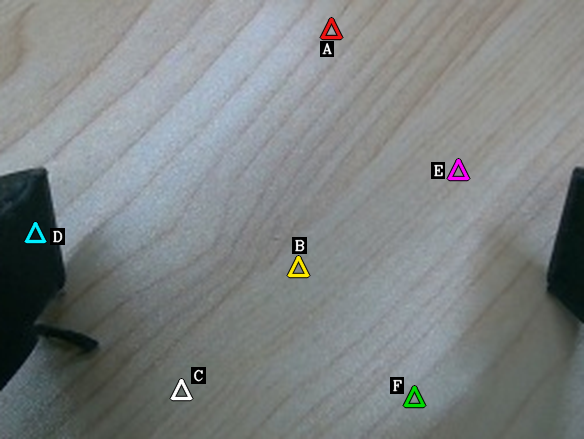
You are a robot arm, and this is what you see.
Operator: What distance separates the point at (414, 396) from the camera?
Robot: 89 millimetres
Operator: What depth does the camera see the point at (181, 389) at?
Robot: 88 millimetres
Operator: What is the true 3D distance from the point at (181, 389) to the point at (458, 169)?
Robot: 69 millimetres
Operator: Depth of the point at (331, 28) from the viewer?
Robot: 117 millimetres
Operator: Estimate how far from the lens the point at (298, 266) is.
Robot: 96 millimetres
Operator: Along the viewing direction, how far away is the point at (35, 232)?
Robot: 75 millimetres
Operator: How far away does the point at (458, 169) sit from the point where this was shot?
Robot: 105 millimetres
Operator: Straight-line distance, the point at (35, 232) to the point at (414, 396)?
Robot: 69 millimetres
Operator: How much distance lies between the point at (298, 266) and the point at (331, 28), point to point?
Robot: 58 millimetres
